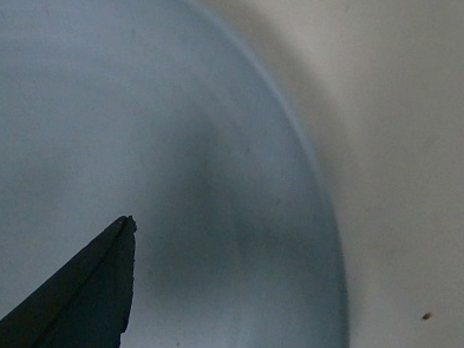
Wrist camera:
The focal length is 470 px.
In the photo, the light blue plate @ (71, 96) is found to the left of the gripper.
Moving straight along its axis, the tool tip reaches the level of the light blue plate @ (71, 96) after 0.07 m.
